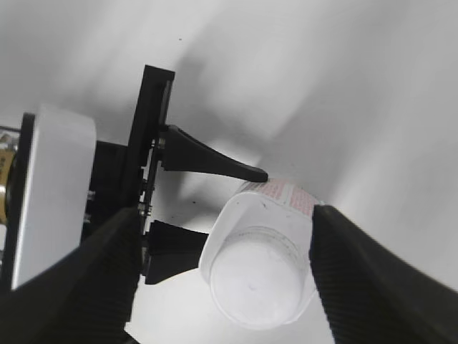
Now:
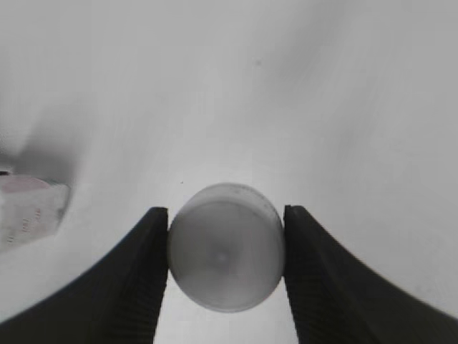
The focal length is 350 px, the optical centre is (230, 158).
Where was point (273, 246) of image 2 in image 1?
moved
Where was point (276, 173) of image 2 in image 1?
out of view
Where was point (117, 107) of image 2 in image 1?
[446, 137]
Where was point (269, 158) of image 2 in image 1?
out of view
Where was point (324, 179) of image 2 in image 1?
out of view
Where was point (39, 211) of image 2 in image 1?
hidden
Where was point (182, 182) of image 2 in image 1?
out of view
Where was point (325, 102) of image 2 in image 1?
out of view
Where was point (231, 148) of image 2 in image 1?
out of view
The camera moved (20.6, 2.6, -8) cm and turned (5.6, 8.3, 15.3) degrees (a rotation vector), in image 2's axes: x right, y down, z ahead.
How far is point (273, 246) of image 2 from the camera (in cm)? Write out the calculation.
Same point in image 1: it moved, so can't triangulate
Depth ≈ 10.3 cm
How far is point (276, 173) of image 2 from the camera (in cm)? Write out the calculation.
Same point in image 1: out of view, so can't triangulate
Depth ≈ 32.5 cm
